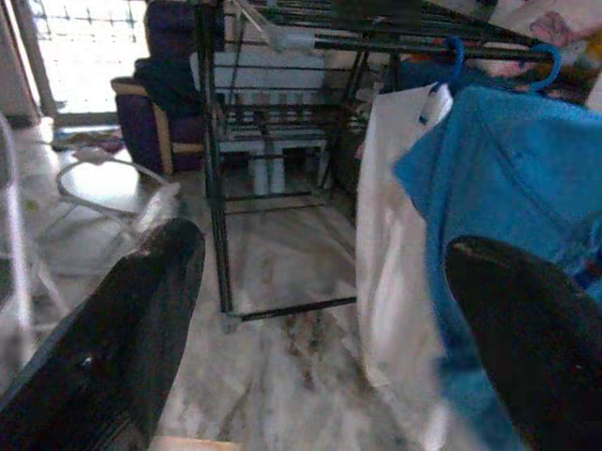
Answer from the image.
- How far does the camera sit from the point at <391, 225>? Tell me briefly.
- Roughly 656 mm from the viewpoint.
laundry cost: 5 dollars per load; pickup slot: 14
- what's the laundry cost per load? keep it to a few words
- 5 dollars per load
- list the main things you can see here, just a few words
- metal rack, hanging cloths, chair, window, gripper fingers
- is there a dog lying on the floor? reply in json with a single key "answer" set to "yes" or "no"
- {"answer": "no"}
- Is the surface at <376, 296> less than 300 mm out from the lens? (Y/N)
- N
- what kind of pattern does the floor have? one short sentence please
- the floor has a blotchy, marbled look with darker streaks.
